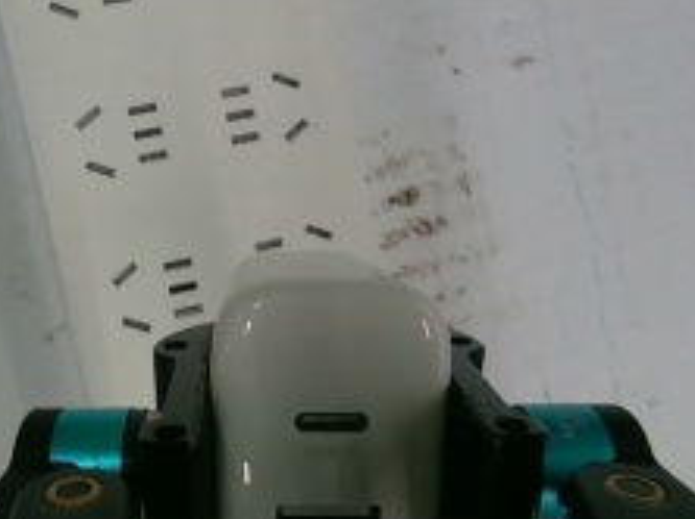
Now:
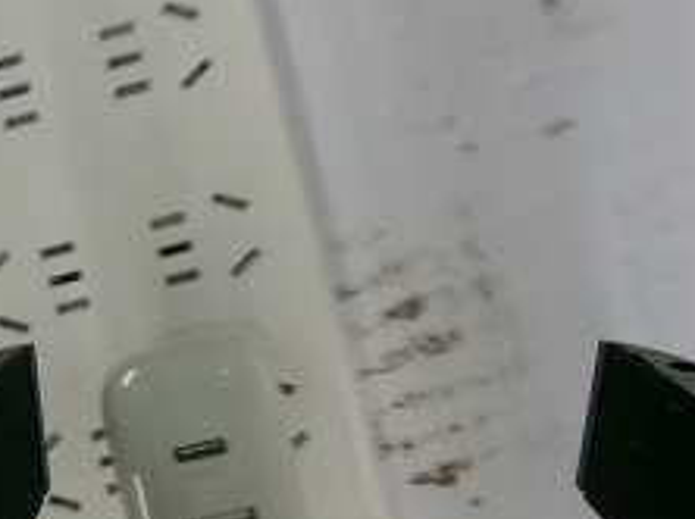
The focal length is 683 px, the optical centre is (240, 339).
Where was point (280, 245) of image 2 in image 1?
[323, 120]
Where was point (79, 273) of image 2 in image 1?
[160, 129]
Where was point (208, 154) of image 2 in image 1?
[269, 41]
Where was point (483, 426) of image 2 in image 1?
[462, 297]
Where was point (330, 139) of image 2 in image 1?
[348, 54]
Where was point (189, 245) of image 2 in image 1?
[252, 112]
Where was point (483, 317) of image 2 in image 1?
[463, 207]
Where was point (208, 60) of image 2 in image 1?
out of view
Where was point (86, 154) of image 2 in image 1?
[170, 32]
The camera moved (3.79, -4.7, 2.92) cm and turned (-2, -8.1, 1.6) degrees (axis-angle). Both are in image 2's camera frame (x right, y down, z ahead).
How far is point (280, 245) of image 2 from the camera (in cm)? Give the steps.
Same point in image 1: (323, 120)
Lens distortion: small
Corrected for the turn = (323, 120) rotated by (2, 8.1, -1.6) degrees = (418, 83)
Disparity in y = 83 - 245 = -162 px
Pixels from centre = 83 - 339 = -256 px
Depth = (focal length × move down - pixels from centre × move ahead) / disparity = (683 × (-4.7) - (-256) × 2.92) / (-162) = (-3210.1 - (-747.52)) / (-162) = -2462.58 / (-162) = 15.2 cm
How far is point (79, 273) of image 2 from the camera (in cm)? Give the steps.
Same point in image 1: (160, 129)
Lens distortion: small
Corrected for the turn = (160, 129) rotated by (2, 8.1, -1.6) degrees = (250, 105)
Disparity in x = 250 - 79 = 171 px
Pixels from centre = 250 - 240 = 10 px
Depth = (focal length × move right - pixels from centre × move ahead) / disparity = (683 × 3.79 - 10 × 2.92) / 171 = (2588.57 - 29.2) / 171 = 2559.37 / 171 = 15.0 cm
